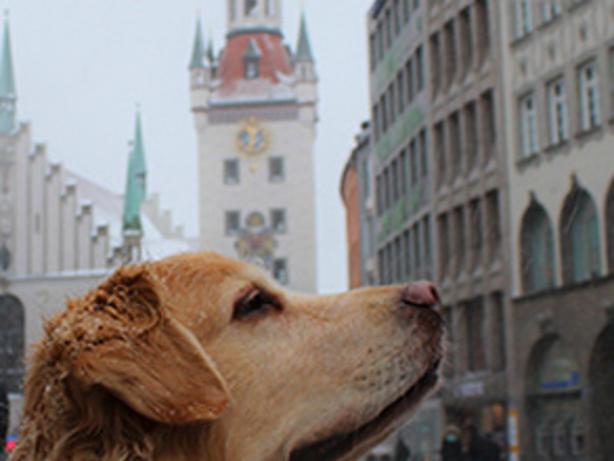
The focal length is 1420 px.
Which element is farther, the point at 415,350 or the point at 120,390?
the point at 415,350

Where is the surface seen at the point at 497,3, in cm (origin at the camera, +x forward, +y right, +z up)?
(4138, 539, 650)

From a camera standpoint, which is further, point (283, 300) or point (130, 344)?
point (283, 300)

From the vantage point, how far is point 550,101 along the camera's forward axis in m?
38.3

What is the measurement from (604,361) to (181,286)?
33575 mm

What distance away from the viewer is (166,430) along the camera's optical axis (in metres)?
2.59

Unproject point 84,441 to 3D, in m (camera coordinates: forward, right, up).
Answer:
(2.56, -0.40, -0.38)

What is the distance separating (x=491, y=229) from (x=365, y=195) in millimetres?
25210

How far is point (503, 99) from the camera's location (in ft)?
134

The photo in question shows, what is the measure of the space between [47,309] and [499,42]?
38709 millimetres

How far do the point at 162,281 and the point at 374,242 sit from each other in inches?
2342

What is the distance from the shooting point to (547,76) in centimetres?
3817

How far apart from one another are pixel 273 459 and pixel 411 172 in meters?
49.1

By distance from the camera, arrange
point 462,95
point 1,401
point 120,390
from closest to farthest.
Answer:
point 120,390
point 1,401
point 462,95

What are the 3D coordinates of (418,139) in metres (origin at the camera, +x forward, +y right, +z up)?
(49.99, 3.79, 3.17)

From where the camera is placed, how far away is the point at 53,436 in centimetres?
257

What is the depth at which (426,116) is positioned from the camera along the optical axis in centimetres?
4823

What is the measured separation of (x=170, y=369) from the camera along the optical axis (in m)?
2.52

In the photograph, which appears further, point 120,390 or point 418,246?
point 418,246

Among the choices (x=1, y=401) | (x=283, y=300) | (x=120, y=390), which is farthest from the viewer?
(x=1, y=401)

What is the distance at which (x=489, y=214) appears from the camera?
139 ft

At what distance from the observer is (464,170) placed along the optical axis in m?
44.3

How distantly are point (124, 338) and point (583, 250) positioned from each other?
114 ft
